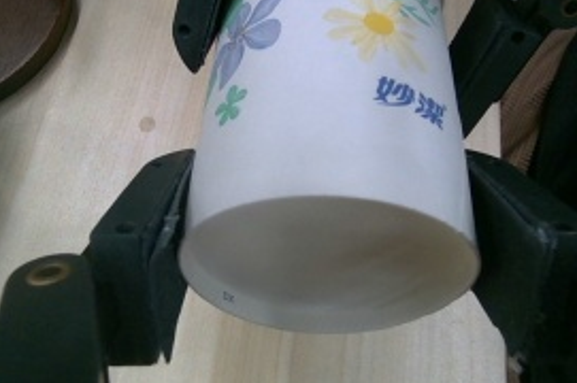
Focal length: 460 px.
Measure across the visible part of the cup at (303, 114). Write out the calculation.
Actual size ≈ 4.3 cm
Opposite edges: (205, 114), (456, 114)
Size in pixels = 456 - 205 = 251 px
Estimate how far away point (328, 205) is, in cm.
6.1
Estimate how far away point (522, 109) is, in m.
0.290
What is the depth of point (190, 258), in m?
0.075
